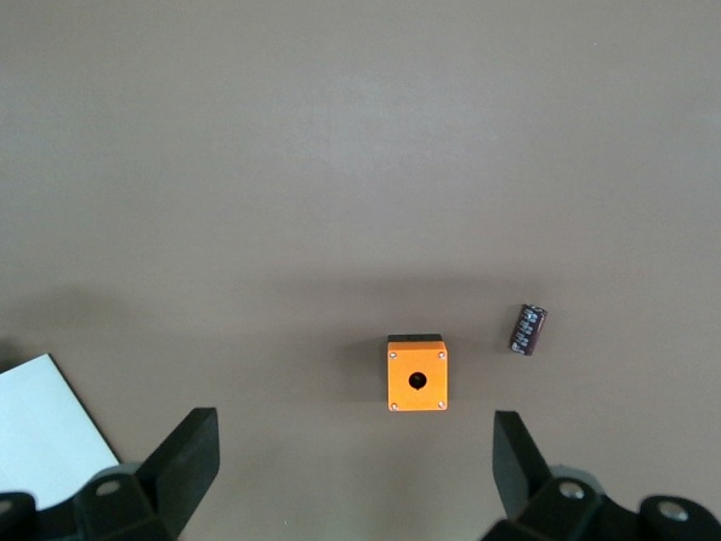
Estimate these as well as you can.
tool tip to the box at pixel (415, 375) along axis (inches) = 15.8
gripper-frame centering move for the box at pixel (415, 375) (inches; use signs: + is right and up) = 1.8, -5.5
